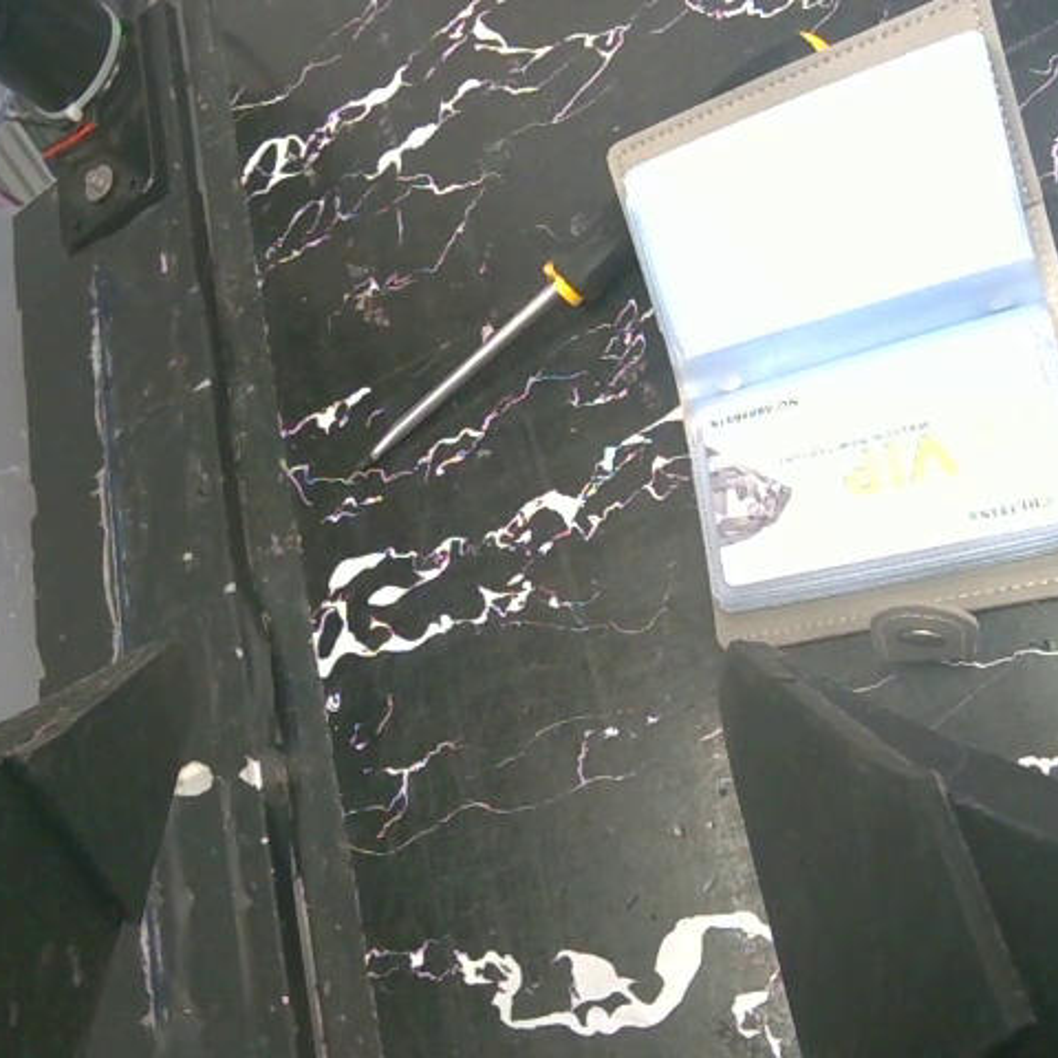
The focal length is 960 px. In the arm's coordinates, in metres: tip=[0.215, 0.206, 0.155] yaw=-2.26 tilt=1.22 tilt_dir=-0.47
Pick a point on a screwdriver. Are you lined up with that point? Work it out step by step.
Screwdriver: pixel (598, 254)
Going straight down, the gripper lands at: (712, 731)
Offset right in the image ~ -0.018 m
Offset up in the image ~ 0.146 m
Image right, in the arm's axes = (cos(yaw), sin(yaw)) = (cos(-2.26), sin(-2.26)) = (-0.636, -0.772)
Image up, in the arm's axes = (-sin(yaw), cos(yaw)) = (0.772, -0.636)
Move = offset right * image right + offset up * image up = -0.018 * (-0.636, -0.772) + 0.146 * (0.772, -0.636) = (0.124, -0.079) m
Goal = tip + move = (0.215, 0.206) + (0.124, -0.079) = (0.339, 0.127) m
Length of the move = sqrt(0.124**2 + (-0.079)**2) = 0.147 m
Lined up (within 0.02 m)? 0.147 >= 0.02, so no
